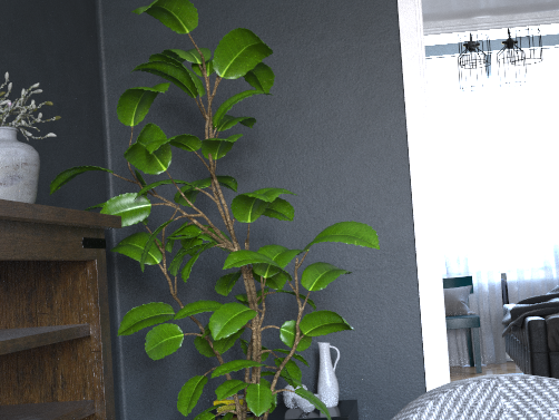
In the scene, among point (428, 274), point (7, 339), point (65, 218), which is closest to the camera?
point (7, 339)

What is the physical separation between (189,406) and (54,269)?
2.44ft

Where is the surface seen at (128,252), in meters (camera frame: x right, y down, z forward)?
(-0.54, 0.15, 3.59)

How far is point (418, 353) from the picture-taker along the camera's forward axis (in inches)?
168

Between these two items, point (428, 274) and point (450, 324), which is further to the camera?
point (450, 324)

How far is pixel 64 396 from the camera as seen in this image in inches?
120

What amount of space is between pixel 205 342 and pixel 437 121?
556 centimetres

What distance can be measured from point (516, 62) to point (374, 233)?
4800 mm

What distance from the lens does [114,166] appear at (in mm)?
4521

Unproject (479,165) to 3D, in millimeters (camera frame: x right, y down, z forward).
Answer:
(1783, -397, 8717)

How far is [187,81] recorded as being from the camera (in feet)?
11.1

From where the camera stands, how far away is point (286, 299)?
437cm

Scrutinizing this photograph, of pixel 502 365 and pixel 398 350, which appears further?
pixel 502 365

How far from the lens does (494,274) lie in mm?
8670

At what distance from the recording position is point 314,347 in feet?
14.2

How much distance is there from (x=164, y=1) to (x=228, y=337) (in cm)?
114

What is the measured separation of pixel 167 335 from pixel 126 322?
0.81ft

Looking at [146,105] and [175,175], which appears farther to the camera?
[175,175]

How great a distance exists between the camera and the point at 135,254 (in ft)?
11.7

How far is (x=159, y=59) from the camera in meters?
3.38

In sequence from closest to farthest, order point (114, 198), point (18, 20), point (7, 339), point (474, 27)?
point (7, 339)
point (114, 198)
point (18, 20)
point (474, 27)

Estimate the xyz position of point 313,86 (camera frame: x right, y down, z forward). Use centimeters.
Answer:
(15, -55, 440)

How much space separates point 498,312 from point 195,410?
4834 mm
